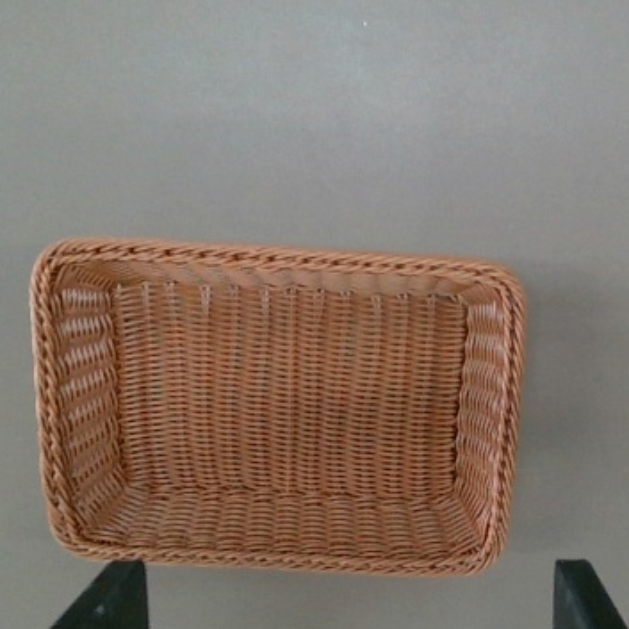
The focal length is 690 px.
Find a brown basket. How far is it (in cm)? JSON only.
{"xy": [253, 405], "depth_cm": 55.0}
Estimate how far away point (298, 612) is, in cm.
59.4
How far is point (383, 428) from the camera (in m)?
0.556
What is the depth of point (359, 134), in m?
0.511
